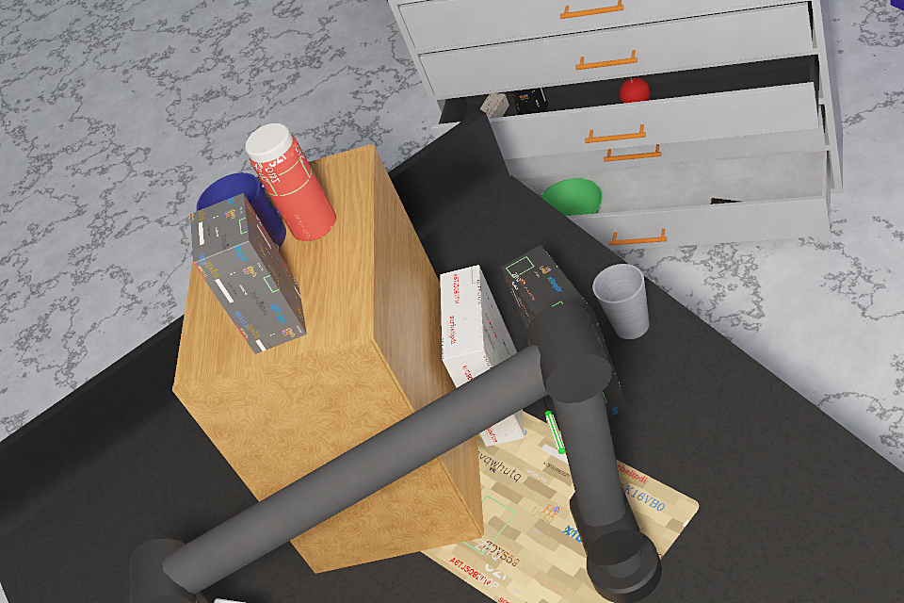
Q: Depth-wise, point (850, 334) or the jar at (290, 182): which comes first?
A: the jar at (290, 182)
Q: Depth-wise, the cup at (621, 288) or point (205, 415): which comes first?
A: point (205, 415)
Q: Depth-wise, point (671, 277) or the box at (476, 339): which comes first?
A: the box at (476, 339)
Q: Depth-wise, point (860, 236) or point (494, 461): which comes first?
A: point (494, 461)
Q: Compute the depth of the screwdriver at (554, 430) in camera coordinates.
A: 1.75 m
Q: Depth reading at point (405, 509)?
A: 1.62 m
Q: What distance is point (527, 495) from the camera at?
A: 1.70 m
Q: dist the cup at (621, 288) to the box at (476, 339)?
A: 0.30 m
